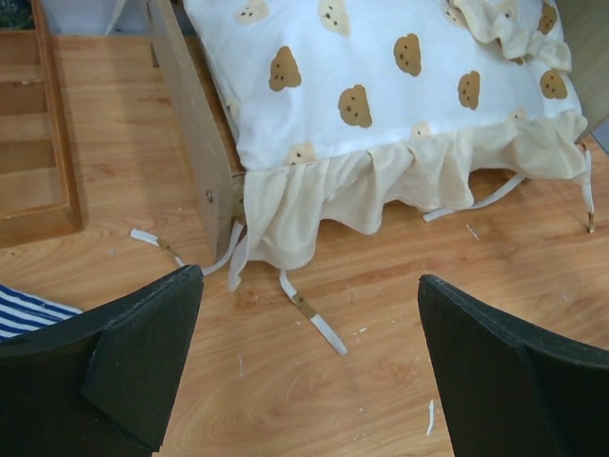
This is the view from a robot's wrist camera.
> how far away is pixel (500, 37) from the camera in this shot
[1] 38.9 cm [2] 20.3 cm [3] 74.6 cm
[1]
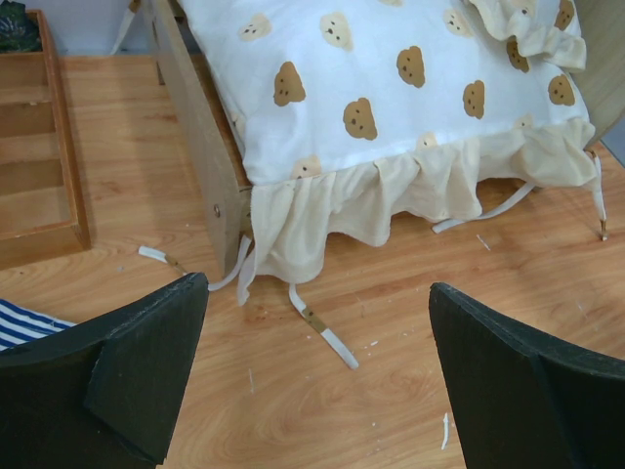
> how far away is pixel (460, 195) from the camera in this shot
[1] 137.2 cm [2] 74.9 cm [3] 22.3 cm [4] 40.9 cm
[4]
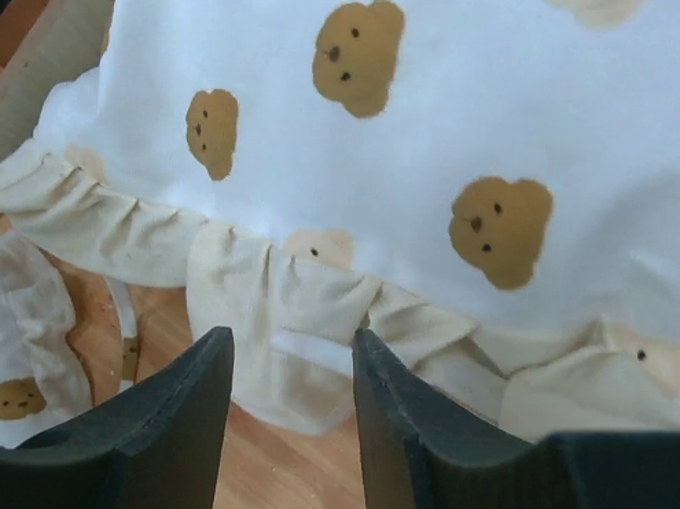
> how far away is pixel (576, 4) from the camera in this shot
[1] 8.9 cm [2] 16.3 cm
[2]
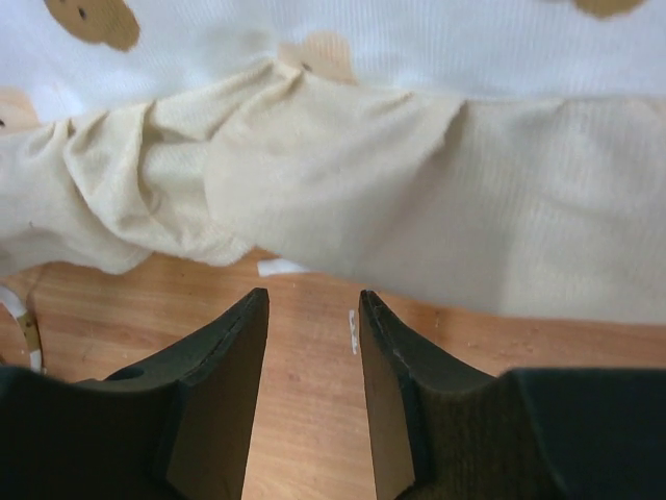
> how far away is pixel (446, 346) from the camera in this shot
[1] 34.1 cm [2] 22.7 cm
[2]
